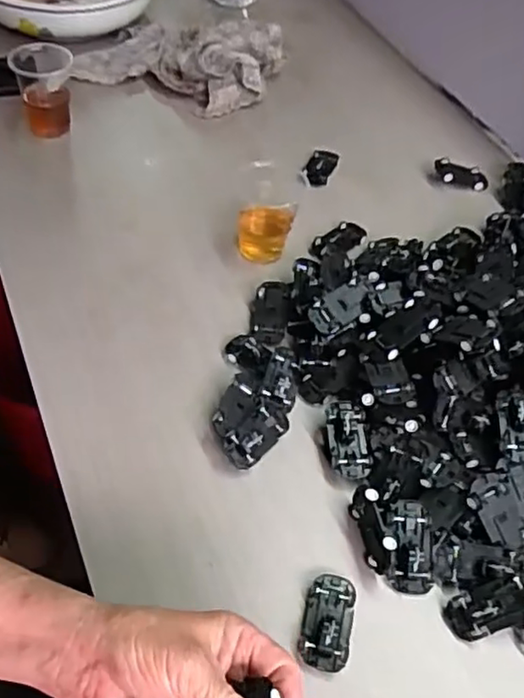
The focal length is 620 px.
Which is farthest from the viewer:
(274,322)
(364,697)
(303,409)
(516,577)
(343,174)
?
(343,174)

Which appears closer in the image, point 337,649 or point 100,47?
point 337,649

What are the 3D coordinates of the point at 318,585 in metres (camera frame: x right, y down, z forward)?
(0.039, 0.164, 0.407)

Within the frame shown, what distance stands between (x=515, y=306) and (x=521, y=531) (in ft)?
0.555

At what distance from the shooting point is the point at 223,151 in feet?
2.405

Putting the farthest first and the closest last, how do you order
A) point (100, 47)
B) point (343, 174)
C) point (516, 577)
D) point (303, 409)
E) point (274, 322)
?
point (100, 47) > point (343, 174) > point (274, 322) > point (303, 409) > point (516, 577)

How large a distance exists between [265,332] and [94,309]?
157 millimetres

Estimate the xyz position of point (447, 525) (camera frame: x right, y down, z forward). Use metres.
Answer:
(0.132, 0.129, 0.442)

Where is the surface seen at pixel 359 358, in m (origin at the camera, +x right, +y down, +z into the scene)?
(0.078, 0.012, 0.521)

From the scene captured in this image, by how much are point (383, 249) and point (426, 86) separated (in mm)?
343

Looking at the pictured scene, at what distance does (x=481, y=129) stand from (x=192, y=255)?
42.0 centimetres

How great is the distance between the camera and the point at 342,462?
1.548ft

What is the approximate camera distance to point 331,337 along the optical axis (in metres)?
0.536

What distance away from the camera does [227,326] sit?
1.844 ft

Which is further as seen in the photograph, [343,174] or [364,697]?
[343,174]

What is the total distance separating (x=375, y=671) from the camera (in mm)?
376

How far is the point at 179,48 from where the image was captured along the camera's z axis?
0.824 metres

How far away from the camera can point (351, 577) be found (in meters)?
0.414

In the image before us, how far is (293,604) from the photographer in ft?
1.311

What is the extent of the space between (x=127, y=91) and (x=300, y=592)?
659 millimetres

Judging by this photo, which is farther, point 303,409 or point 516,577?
point 303,409

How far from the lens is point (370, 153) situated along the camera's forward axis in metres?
0.772

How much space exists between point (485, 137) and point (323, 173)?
0.226m
